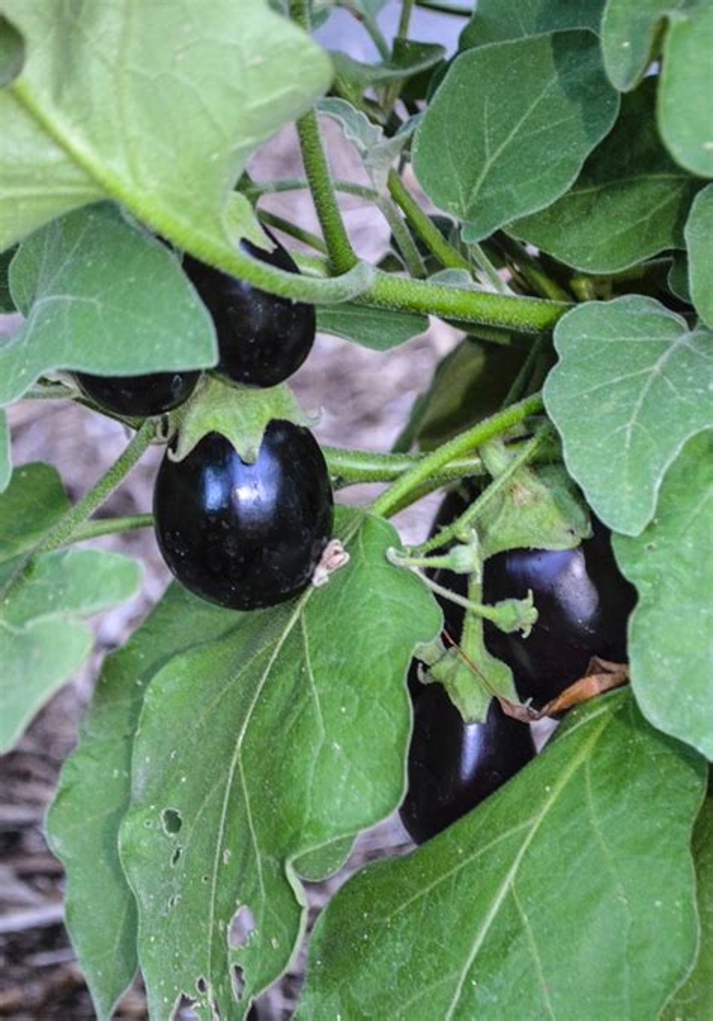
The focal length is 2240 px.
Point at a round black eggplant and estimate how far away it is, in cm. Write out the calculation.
Pixel: (245, 518)
Opposite edges: (172, 570), (324, 462)
Apparent span = √((324 − 172)² + (570 − 462)²) = 186 px
Physical span ≈ 7.8 cm
Distance from the camera = focal length × physical span ÷ apparent span = 2240 × 7.8 ÷ 186 = 93.9 cm
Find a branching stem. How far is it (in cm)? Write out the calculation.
Pixel: (455, 451)
Opposite edges: (372, 507), (540, 396)
Apparent span = √((540 − 372)² + (507 − 396)²) = 201 px
Physical span ≈ 8.9 cm
Distance from the camera = focal length × physical span ÷ apparent span = 2240 × 8.9 ÷ 201 = 99.2 cm
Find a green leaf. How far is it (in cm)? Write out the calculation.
Pixel: (513, 128)
Opposite edges: (435, 203), (597, 44)
Apparent span = √((597 − 435)² + (203 − 44)²) = 227 px
Physical span ≈ 10.2 cm
Distance from the camera = focal length × physical span ÷ apparent span = 2240 × 10.2 ÷ 227 = 100.7 cm
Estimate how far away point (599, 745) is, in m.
1.003
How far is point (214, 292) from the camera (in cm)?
86.2
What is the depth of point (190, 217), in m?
0.805
